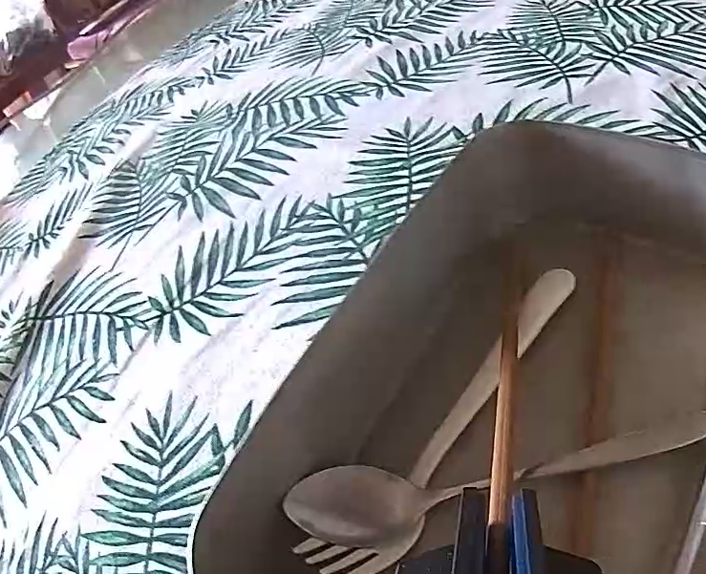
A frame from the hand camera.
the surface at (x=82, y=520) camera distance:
22.9 centimetres.
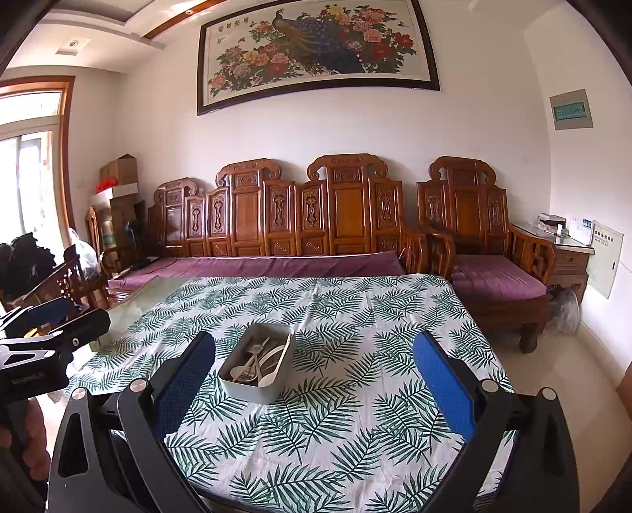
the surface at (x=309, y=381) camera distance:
46.0 centimetres.
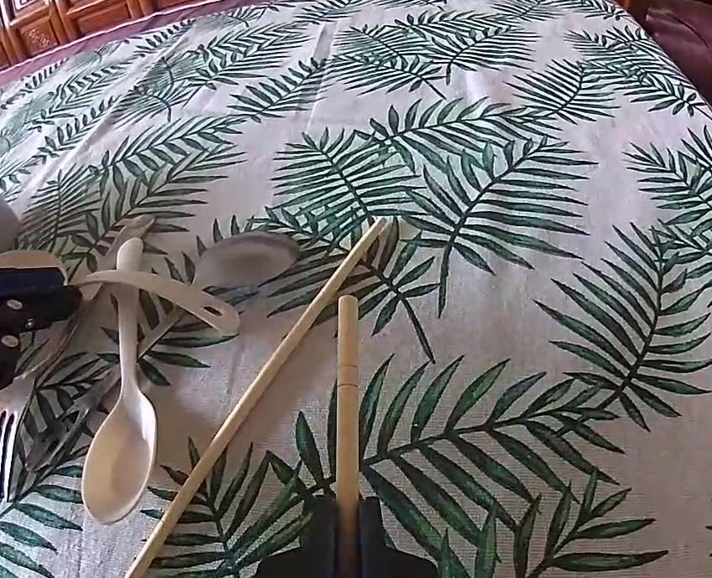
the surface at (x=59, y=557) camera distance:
15.5 centimetres.
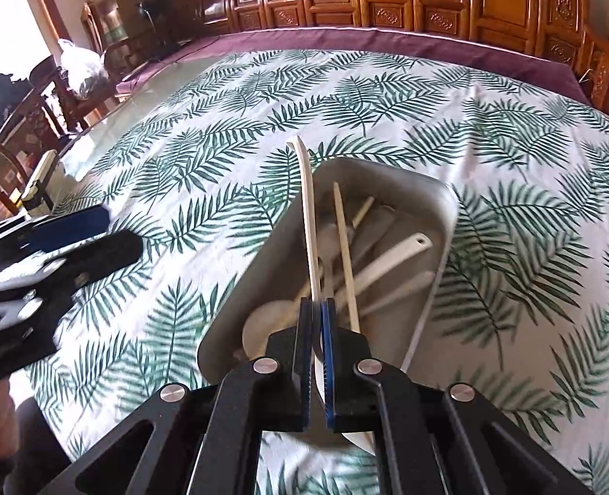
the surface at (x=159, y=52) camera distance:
126.2 centimetres.
